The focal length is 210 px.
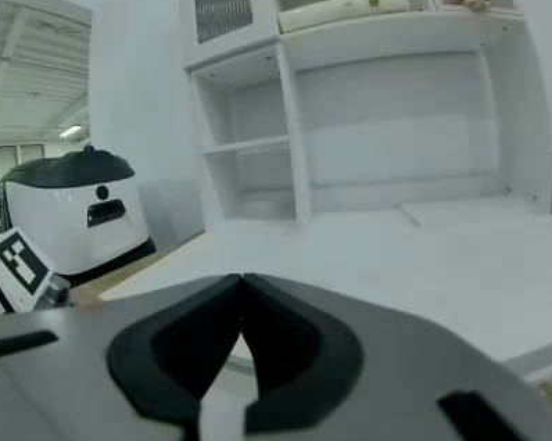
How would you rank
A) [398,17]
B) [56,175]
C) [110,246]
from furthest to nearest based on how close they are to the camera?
[110,246], [56,175], [398,17]

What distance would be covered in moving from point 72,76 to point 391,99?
11.771 ft

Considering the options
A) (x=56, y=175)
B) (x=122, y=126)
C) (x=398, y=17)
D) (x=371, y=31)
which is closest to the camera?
(x=398, y=17)

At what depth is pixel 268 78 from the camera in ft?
1.939

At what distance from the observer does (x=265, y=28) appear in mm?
367

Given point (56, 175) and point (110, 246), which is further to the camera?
point (110, 246)

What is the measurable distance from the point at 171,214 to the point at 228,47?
0.822 m

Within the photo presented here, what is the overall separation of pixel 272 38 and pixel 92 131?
4.668 ft

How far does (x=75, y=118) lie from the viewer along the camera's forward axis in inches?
107.50

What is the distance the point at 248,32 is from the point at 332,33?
20.4 centimetres

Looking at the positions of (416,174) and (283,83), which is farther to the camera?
(416,174)

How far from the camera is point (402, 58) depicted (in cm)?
50.1

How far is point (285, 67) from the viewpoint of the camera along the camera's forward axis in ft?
1.356

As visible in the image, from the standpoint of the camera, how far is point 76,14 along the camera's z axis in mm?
639

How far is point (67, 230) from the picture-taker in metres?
0.485

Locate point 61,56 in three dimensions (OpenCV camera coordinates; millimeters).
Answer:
(-2372, -1722, 1113)

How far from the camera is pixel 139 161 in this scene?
0.946 m

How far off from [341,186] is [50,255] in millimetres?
985

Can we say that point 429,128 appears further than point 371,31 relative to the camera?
Yes

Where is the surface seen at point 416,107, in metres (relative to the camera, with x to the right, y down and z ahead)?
(0.456, -0.323, 0.548)

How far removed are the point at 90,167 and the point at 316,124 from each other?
31.85 inches

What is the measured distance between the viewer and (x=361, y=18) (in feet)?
1.054

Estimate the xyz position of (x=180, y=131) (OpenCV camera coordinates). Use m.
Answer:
(-0.418, -0.388, 0.806)
